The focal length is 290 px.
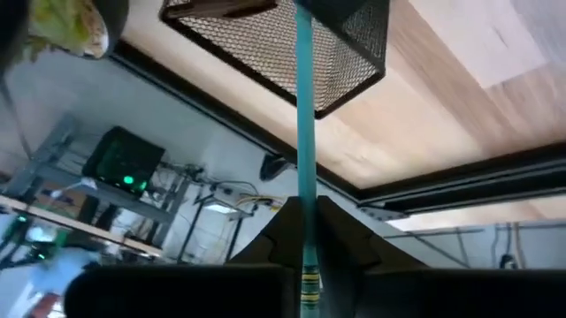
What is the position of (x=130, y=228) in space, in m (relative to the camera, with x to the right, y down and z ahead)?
(-1.418, 0.611, 2.613)

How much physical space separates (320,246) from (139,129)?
2585 millimetres

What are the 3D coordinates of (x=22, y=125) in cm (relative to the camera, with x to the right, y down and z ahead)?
(-269.9, -37.1, 291.6)

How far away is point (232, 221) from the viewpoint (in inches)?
131.12

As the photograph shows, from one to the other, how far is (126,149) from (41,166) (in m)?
0.624

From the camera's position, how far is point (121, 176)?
2.336 metres

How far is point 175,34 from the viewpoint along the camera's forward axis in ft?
0.914

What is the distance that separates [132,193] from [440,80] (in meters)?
2.551

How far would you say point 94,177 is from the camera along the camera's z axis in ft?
7.318

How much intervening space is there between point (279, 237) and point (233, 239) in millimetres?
3402

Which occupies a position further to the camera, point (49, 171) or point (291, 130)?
point (49, 171)

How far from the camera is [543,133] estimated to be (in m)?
0.271

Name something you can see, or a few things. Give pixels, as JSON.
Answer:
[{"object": "black mesh organizer", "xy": [292, 44]}, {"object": "thin teal pen", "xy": [303, 132]}]

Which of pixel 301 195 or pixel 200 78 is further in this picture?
pixel 200 78

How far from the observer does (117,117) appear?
226.9 centimetres

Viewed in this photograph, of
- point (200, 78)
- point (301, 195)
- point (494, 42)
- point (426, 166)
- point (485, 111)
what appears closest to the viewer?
point (301, 195)

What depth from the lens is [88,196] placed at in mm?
2452

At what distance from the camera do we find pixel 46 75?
6.555 ft
